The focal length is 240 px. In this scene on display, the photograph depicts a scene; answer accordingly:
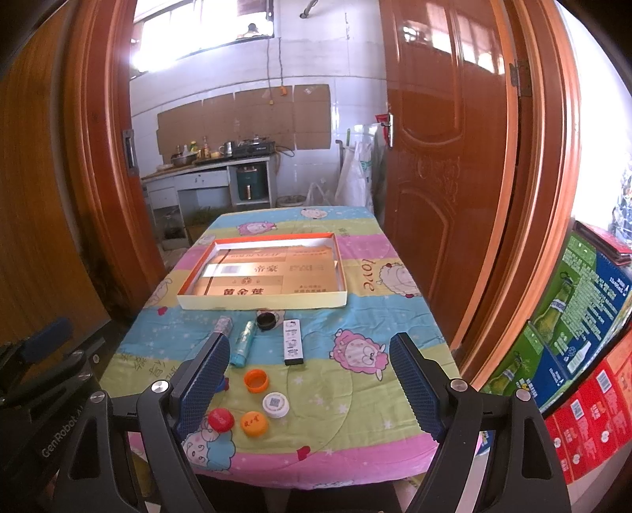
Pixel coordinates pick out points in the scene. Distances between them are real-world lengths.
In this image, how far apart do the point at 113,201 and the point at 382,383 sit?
1.741 feet

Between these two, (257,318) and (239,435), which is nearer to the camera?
(239,435)

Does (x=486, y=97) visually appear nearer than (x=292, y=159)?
Yes

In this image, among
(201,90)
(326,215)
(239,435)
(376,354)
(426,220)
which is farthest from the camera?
(201,90)

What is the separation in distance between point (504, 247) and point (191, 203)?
2.31 meters

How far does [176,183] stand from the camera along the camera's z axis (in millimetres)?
1738

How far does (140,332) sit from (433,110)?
1015mm

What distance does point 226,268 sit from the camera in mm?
504

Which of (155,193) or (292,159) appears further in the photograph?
(292,159)

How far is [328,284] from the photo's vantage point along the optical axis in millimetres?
449

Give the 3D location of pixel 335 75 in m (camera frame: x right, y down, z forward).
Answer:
(0.223, -1.808, 1.715)

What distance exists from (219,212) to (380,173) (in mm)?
1427

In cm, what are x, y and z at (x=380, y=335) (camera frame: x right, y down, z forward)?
(10.1, 9.6, 34.0)

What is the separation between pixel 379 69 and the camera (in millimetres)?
1658

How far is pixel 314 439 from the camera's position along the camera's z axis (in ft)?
0.71

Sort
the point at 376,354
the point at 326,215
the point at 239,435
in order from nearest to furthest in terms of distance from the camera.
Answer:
the point at 239,435 → the point at 376,354 → the point at 326,215

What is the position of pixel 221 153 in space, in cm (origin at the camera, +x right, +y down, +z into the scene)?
(-86.7, -111.4, 202.5)

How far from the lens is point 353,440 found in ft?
0.69

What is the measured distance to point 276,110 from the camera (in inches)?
74.61

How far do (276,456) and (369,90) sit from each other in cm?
254.0

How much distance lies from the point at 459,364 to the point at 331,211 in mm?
696

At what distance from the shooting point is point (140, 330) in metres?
0.35

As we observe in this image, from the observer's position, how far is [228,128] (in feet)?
6.43
